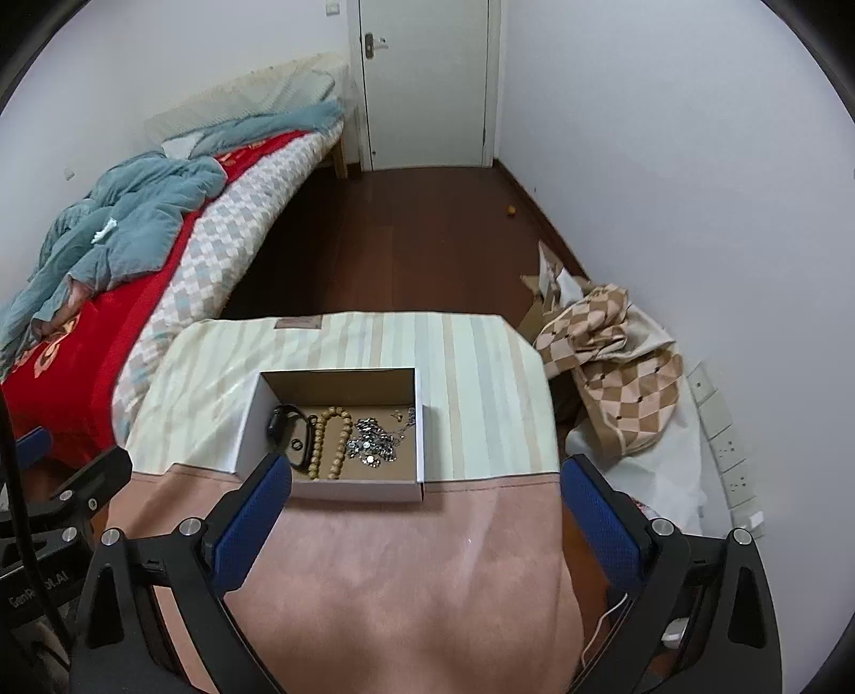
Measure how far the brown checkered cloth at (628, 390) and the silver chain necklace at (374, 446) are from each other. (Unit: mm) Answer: about 605 mm
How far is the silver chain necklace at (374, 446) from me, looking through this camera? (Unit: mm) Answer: about 347 mm
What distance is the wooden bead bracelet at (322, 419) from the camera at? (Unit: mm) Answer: about 363 mm
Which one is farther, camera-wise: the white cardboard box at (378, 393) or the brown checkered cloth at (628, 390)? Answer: the brown checkered cloth
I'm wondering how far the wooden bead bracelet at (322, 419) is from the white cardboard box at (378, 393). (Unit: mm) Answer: about 73 mm
